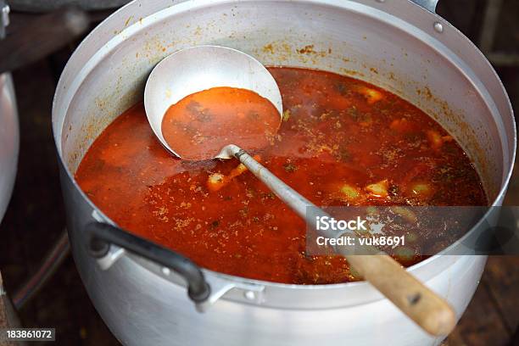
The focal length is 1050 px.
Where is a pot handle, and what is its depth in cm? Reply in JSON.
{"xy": [147, 252], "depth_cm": 76.0}
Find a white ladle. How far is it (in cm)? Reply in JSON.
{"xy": [261, 81], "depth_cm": 109.6}
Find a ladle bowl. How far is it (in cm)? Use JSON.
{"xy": [202, 78], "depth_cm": 110.1}
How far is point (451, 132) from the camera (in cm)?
107.5
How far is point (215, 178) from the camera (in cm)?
100.9
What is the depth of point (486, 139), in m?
1.001
